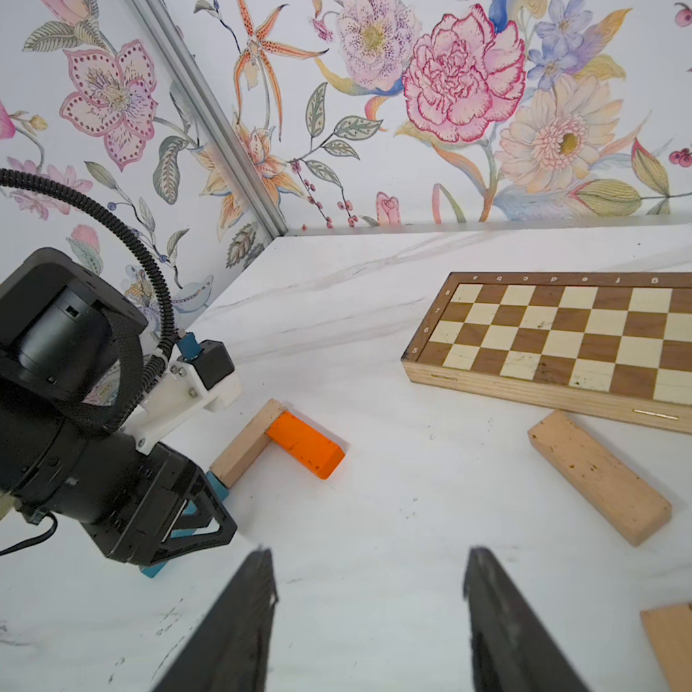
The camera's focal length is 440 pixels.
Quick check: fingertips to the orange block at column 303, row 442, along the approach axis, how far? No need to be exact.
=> around 26 centimetres
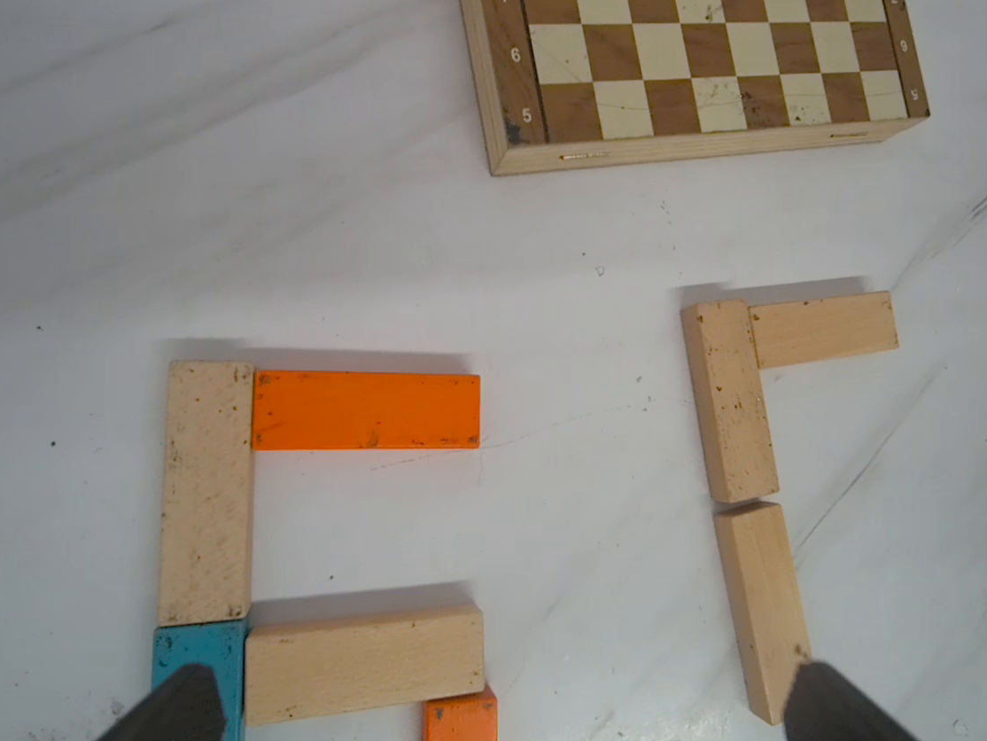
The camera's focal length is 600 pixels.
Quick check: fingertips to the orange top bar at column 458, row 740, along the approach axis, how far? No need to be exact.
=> around 8 centimetres
